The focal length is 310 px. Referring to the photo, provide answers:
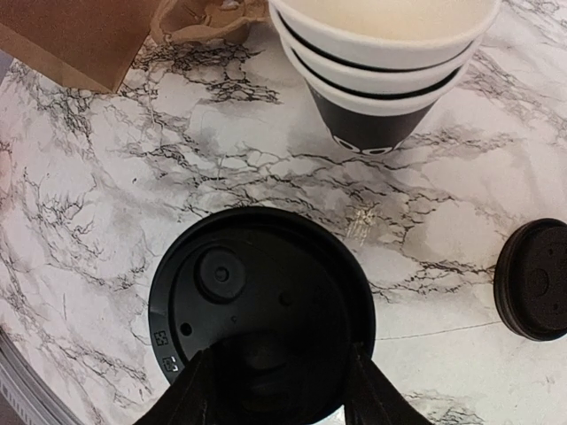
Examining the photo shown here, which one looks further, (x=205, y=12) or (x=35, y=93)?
(x=35, y=93)

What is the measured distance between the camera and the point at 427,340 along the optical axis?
0.603 feet

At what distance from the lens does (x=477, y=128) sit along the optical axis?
19.5 centimetres

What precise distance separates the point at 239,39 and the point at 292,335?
24.9cm

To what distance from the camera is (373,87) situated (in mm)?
99

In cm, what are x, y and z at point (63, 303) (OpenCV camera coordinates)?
(-22.4, 9.8, 25.8)

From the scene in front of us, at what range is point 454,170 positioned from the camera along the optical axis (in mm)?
196

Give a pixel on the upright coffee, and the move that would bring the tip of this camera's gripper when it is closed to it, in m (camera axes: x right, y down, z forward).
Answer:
(257, 301), offset (-0.007, -0.022, 0.002)

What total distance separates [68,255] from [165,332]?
23.7 centimetres

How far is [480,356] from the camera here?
6.76 inches

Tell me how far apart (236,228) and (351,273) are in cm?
4.2

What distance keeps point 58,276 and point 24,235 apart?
0.304ft

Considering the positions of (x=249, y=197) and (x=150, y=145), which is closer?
(x=249, y=197)

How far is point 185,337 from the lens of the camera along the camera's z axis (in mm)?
99

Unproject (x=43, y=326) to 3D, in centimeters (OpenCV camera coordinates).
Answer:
(-26.6, 13.3, 26.3)

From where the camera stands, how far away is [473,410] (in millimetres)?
165

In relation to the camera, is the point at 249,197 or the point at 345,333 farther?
the point at 249,197

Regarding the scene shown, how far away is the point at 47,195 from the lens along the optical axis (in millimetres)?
284
